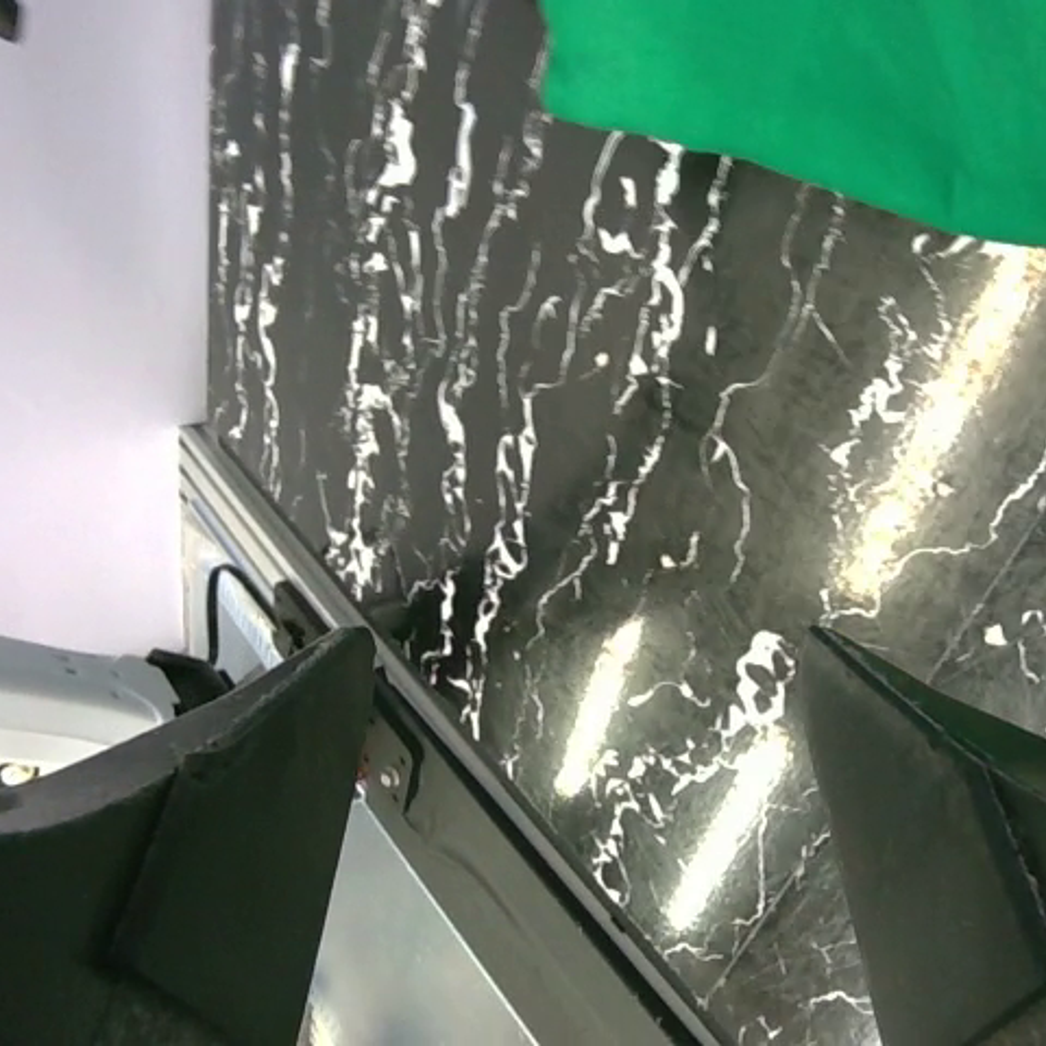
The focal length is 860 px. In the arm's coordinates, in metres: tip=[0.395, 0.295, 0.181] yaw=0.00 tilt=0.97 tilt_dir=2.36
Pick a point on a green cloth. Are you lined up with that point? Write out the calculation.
Green cloth: at (1016, 120)
Spot straight below the gripper: (978, 500)
Offset right in the picture ≈ 0.010 m
Offset up in the picture ≈ 0.103 m
Picture right, in the arm's axes = (cos(yaw), sin(yaw)) = (cos(0.00), sin(0.00)) = (1.000, 0.000)
Picture up, in the arm's axes = (-sin(yaw), cos(yaw)) = (0.000, 1.000)
Move = offset right · picture right + offset up · picture up = 0.010 · (1.000, 0.000) + 0.103 · (0.000, 1.000) = (0.010, 0.103) m
New position = tip + move = (0.395, 0.295) + (0.010, 0.103) = (0.405, 0.398) m
Length of the move = √(0.010² + 0.103²) = 0.103 m
Lined up (within 0.02 m)? 0.103 ≥ 0.02, so no
